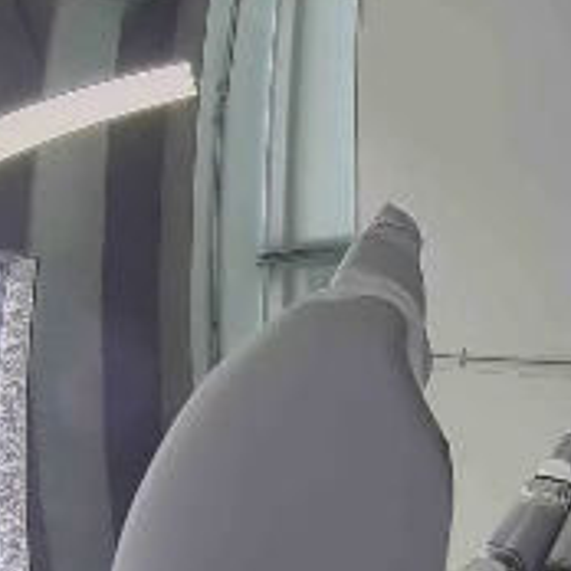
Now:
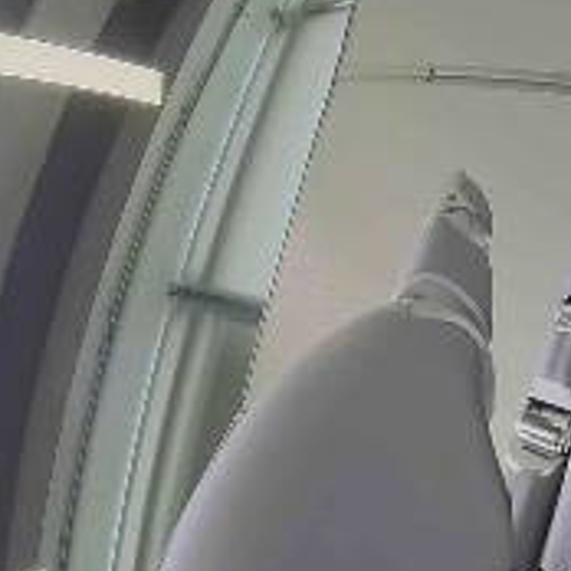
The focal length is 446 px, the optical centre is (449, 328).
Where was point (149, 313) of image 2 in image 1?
[245, 290]
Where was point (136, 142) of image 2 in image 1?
[185, 137]
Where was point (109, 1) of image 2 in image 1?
[116, 20]
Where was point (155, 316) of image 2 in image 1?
[252, 291]
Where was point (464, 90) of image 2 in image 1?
out of view
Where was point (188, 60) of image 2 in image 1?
[209, 37]
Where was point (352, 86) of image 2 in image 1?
out of view
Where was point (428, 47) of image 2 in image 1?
out of view
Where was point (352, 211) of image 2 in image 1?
[416, 110]
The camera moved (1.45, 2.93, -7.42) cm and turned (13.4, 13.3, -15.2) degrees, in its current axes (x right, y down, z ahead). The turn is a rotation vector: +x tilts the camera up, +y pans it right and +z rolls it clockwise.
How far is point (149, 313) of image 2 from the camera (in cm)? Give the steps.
Match in image 1: (245, 290)
Lens distortion: too large to triangulate
Estimated depth ≈ 161.4 cm
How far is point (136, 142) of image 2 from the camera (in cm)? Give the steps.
Match in image 1: (185, 137)
Lens distortion: too large to triangulate
Estimated depth ≈ 150.6 cm
